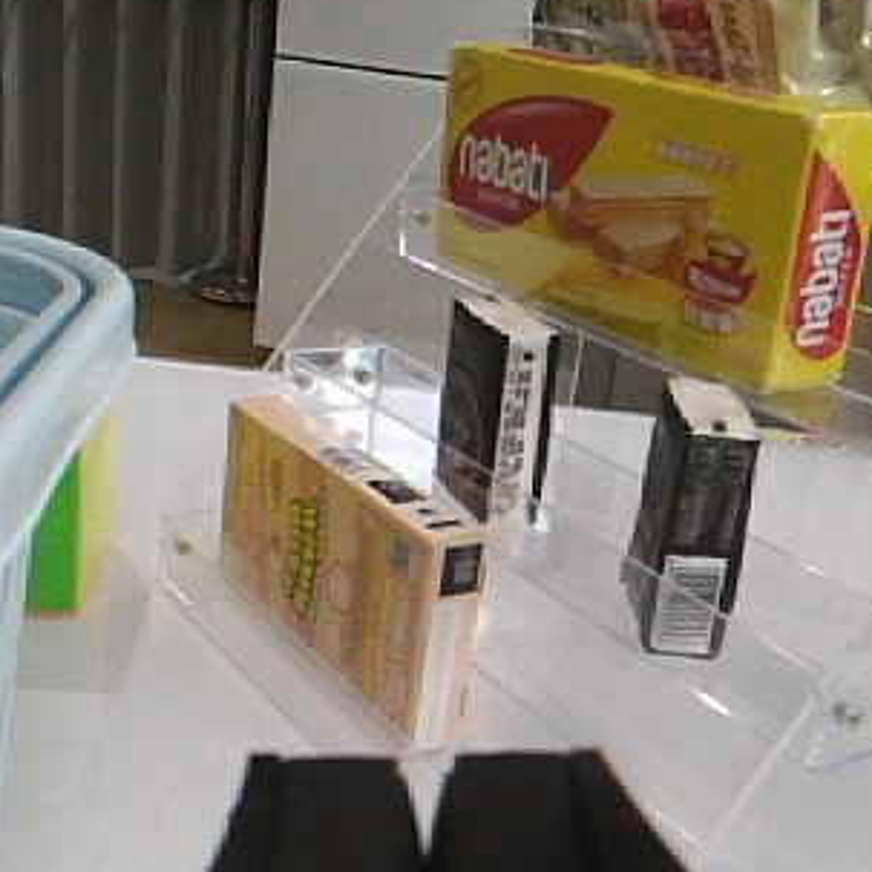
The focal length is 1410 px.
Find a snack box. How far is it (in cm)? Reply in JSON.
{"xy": [686, 214], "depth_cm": 47.9}
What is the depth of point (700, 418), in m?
0.416
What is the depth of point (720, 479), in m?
0.410
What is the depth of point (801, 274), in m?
0.452
